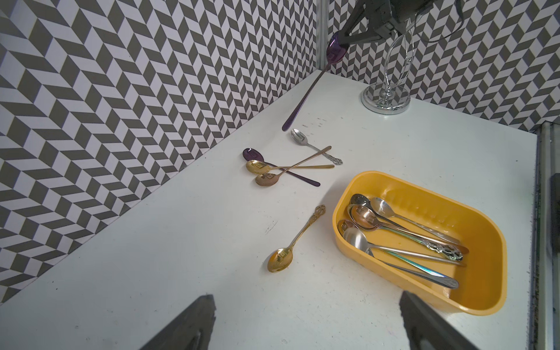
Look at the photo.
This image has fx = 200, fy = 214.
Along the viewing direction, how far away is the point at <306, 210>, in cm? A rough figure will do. The distance between the lens and the point at <306, 210> is 41 centimetres.
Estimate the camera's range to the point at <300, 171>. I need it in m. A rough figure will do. The z-distance from the camera to the point at <300, 171> is 0.48 metres.
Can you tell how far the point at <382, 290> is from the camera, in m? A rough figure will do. The point at <382, 290> is at a depth of 0.32 metres.
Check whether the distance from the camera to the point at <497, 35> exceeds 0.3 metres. yes
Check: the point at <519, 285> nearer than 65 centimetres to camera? yes
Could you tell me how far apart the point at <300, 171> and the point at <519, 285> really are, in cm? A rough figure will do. The point at <300, 171> and the point at <519, 285> sit about 42 centimetres from each other.
